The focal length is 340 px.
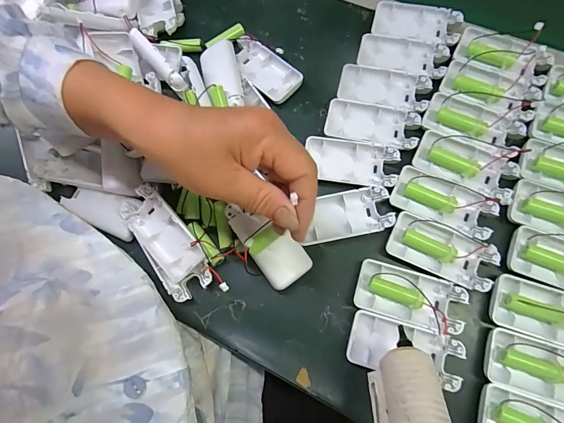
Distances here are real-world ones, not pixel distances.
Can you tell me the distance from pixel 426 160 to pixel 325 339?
8.13 inches

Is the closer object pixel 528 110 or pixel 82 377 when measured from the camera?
pixel 82 377

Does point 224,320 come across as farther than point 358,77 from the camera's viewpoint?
No

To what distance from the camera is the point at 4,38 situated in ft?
0.76

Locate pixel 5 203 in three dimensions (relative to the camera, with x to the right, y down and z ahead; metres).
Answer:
(-0.169, -0.005, 0.209)

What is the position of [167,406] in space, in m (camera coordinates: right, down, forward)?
(-0.076, 0.129, 0.226)

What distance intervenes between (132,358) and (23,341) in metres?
0.07

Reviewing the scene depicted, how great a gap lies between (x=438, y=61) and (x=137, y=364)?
41.2 centimetres

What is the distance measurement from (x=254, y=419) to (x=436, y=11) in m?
0.51

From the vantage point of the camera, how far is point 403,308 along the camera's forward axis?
12.32 inches

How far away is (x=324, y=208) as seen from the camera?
349mm

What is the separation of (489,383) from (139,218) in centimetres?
34.8

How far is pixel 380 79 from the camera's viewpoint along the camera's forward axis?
1.249 feet

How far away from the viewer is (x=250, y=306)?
0.33 metres

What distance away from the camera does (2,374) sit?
16.5cm

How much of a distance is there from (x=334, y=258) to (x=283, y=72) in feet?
0.72

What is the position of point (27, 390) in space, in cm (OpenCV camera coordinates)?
(-12.6, 8.9, 17.0)

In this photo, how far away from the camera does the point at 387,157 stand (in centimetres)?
35.1

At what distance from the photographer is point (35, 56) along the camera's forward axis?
0.24 metres

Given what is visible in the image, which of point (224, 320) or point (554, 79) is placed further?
point (554, 79)

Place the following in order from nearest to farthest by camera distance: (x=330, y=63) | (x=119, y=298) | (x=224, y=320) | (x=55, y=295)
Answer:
(x=55, y=295)
(x=119, y=298)
(x=224, y=320)
(x=330, y=63)

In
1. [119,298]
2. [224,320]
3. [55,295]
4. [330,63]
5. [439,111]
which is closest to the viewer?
[55,295]

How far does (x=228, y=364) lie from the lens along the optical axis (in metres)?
0.34
